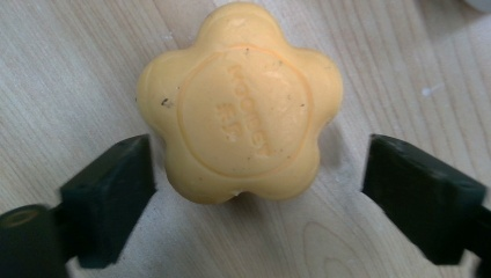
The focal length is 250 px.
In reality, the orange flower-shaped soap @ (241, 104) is 5.5 centimetres wide.
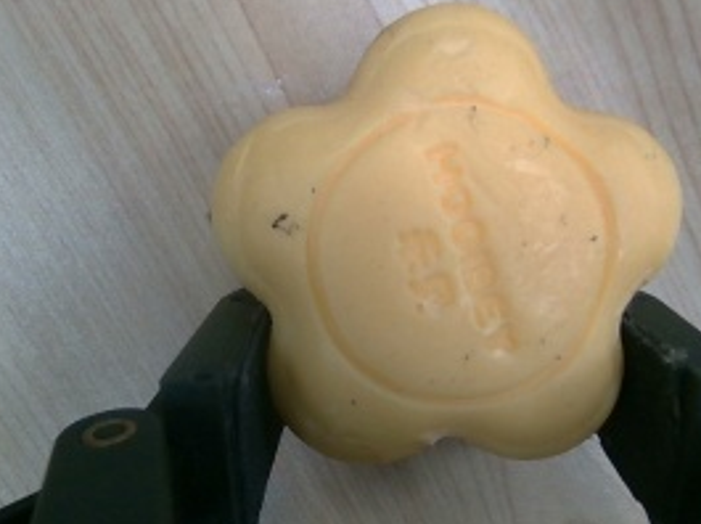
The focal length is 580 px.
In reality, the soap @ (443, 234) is 5.5 centimetres wide.
